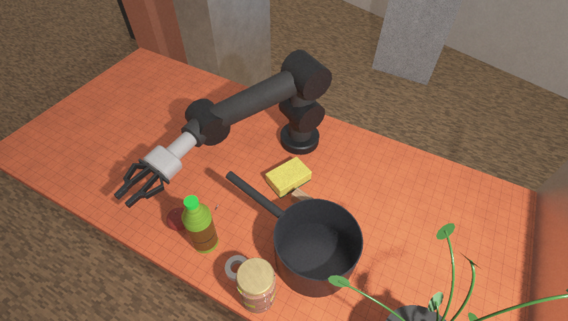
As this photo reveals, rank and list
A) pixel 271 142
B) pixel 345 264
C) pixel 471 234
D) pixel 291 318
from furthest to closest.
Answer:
pixel 271 142 → pixel 471 234 → pixel 345 264 → pixel 291 318

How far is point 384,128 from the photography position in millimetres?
2454

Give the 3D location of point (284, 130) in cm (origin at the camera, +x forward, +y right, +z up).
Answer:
(106.7, 0.1, 9.5)

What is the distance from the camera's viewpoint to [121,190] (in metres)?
0.814

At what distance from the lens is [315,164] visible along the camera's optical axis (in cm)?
102.6

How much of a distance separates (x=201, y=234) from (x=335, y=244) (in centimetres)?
33.3

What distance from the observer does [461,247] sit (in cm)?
85.7

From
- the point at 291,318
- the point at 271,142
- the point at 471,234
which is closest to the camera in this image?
the point at 291,318

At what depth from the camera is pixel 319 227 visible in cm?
88.4

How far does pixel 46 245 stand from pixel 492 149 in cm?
286.0

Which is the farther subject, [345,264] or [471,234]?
[471,234]

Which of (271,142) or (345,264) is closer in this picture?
(345,264)

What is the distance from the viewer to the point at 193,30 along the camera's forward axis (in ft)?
5.633

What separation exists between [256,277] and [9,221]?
1.990 m

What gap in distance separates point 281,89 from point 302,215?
333mm

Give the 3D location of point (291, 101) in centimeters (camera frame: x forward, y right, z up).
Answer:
(94.3, 2.0, 16.7)

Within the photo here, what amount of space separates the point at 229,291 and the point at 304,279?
20.0 centimetres

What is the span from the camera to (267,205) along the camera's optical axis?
2.590 feet

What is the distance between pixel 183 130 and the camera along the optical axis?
92.9cm

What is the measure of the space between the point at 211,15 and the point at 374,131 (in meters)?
1.395

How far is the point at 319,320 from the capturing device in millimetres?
741

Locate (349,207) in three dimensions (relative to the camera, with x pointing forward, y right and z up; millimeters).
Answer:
(928, 183, -131)
